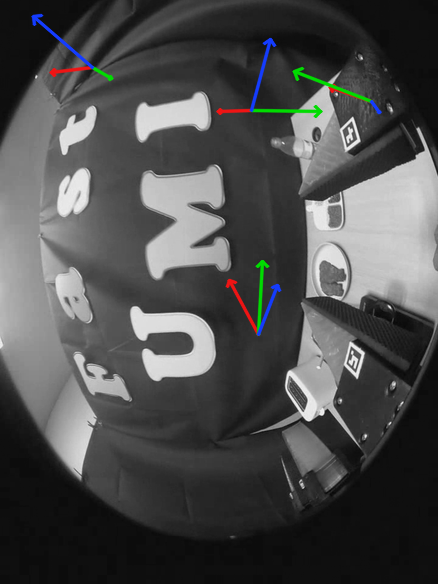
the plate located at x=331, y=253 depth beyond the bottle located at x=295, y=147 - 13 cm.
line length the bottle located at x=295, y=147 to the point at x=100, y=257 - 80 cm.
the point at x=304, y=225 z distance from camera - 63 cm.
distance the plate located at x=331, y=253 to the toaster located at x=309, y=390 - 44 cm.
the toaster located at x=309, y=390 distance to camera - 49 cm.
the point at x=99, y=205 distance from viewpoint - 51 cm.
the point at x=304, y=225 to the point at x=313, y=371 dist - 53 cm.
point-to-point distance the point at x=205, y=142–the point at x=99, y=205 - 47 cm.
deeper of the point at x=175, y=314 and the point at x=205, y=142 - The point at x=175, y=314.
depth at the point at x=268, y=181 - 56 cm.
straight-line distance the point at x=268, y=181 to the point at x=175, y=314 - 58 cm.
